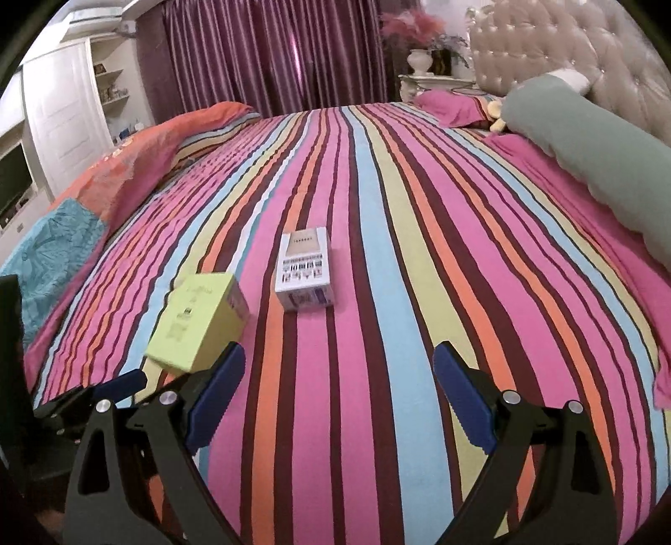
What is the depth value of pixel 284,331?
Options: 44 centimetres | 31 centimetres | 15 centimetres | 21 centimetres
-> 21 centimetres
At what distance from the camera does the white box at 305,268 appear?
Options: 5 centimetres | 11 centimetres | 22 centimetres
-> 22 centimetres
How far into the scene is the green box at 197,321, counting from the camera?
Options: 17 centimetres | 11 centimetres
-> 17 centimetres
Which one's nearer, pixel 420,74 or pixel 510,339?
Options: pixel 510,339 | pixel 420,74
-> pixel 510,339
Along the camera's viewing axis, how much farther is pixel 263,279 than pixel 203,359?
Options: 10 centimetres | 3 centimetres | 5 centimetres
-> 10 centimetres
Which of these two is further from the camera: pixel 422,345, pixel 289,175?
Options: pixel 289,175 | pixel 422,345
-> pixel 289,175
